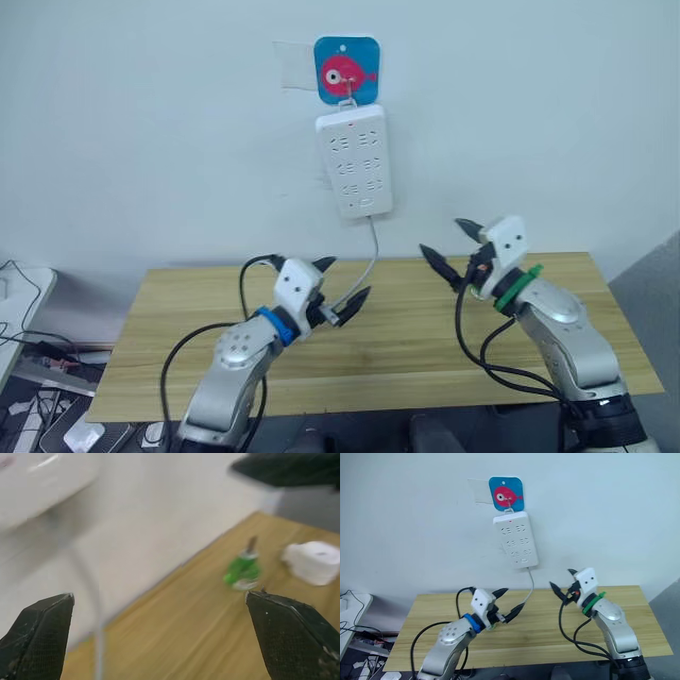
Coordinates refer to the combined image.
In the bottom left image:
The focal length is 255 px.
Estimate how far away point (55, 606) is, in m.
0.083
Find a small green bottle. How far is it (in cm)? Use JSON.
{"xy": [242, 568], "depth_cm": 35.7}
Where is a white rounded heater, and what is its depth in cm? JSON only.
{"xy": [316, 561], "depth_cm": 36.1}
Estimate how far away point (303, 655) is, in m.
0.068
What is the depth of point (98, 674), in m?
0.263
